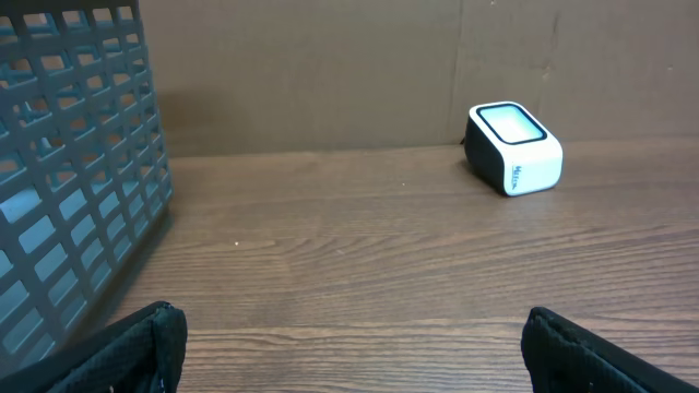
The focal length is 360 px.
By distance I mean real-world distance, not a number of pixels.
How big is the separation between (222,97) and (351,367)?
0.494 m

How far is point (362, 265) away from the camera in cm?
36.3

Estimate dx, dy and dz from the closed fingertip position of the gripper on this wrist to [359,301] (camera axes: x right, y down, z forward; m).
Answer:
(0.009, 0.061, 0.226)

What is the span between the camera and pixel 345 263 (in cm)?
36.6

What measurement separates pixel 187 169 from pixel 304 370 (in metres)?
0.430

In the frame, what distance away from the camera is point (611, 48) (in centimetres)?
54.0

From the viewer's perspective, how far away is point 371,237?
403mm

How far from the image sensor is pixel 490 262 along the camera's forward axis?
35.7cm

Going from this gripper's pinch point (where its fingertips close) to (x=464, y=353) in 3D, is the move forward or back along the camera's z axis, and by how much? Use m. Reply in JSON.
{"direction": "forward", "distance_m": 0.177}

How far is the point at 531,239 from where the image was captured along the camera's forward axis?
0.385 meters

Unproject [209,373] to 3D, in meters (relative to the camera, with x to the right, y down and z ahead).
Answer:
(-0.107, 0.133, 0.266)

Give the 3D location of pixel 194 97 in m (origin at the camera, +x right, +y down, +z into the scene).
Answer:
(-0.263, -0.169, 0.597)

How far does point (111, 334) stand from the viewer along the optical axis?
73 millimetres

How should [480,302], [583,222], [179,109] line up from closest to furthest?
[480,302] < [583,222] < [179,109]

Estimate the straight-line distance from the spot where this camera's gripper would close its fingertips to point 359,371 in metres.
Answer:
0.193

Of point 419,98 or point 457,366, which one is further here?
point 419,98

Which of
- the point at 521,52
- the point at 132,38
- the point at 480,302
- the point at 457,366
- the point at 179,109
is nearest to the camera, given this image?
the point at 457,366

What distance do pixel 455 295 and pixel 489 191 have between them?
0.203 m

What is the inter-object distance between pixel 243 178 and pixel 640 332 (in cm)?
49.5

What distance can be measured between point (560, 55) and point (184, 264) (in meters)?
0.606

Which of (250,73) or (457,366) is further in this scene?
(250,73)

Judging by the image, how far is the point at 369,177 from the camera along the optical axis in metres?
0.527

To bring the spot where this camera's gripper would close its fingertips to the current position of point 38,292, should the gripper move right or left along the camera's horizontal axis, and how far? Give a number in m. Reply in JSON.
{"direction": "left", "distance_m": 0.196}

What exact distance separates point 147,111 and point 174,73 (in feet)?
0.833

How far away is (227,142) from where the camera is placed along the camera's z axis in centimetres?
63.6

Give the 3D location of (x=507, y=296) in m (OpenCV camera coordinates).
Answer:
(0.141, 0.089, 0.318)

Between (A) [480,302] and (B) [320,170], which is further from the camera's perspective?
(B) [320,170]
